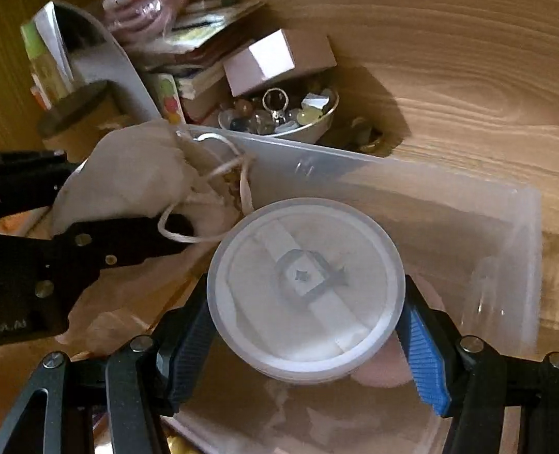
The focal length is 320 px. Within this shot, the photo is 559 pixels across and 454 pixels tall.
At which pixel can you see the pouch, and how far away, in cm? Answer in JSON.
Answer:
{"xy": [134, 173], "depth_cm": 11.5}

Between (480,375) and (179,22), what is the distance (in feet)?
1.013

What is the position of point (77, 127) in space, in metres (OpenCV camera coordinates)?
(-0.182, -0.083, 0.232)

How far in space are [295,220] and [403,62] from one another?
21.0 cm

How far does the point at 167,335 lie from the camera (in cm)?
8.3

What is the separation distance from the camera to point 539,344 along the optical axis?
0.455 ft

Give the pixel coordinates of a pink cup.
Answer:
(376, 369)

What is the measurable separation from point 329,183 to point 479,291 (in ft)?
0.383

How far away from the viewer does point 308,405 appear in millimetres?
156

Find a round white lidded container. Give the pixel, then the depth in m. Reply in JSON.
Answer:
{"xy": [306, 287], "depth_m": 0.098}

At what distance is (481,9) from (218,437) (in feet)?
1.105

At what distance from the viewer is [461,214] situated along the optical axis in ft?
0.516

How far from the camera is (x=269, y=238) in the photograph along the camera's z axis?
11.0 cm

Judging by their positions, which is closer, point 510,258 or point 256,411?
point 510,258

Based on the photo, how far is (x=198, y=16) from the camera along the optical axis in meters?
0.230

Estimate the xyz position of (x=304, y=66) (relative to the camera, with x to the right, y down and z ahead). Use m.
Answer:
(0.018, -0.124, 0.224)

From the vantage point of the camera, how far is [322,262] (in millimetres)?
101

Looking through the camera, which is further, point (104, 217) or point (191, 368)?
point (104, 217)

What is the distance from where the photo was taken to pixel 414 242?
195mm

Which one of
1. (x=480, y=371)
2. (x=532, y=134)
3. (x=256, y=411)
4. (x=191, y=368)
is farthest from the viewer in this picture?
(x=532, y=134)
